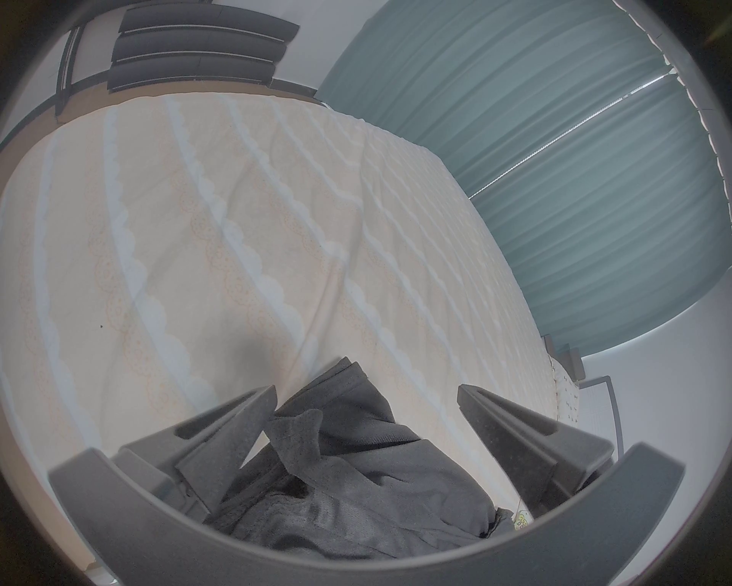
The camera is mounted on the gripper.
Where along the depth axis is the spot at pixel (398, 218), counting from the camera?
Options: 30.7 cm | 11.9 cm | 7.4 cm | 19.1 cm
30.7 cm
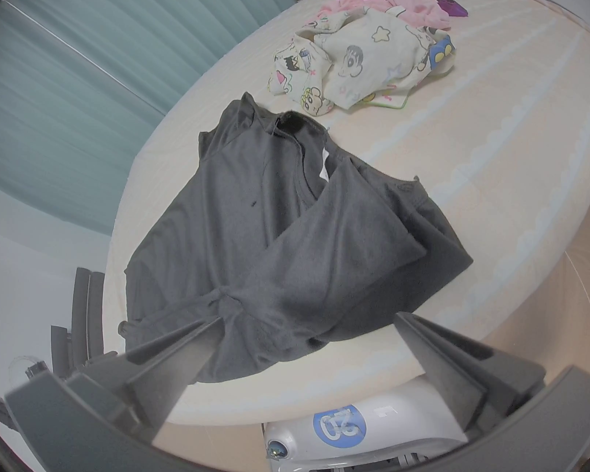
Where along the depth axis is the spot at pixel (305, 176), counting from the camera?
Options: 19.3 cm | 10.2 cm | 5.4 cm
19.3 cm
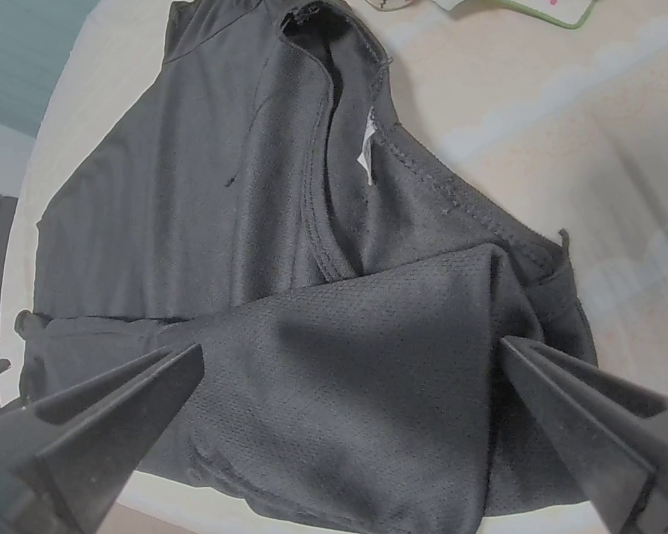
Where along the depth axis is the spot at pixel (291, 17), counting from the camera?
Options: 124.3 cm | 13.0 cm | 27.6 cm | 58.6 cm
13.0 cm
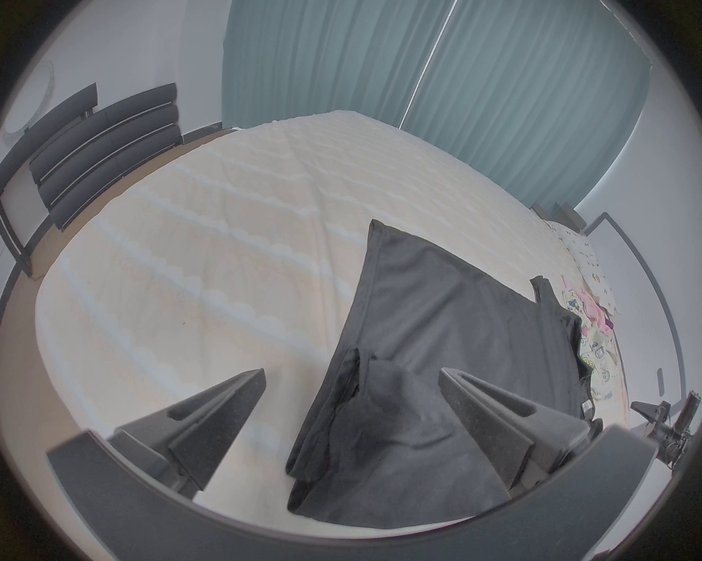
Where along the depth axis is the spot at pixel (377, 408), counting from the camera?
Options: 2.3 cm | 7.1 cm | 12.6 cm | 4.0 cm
12.6 cm
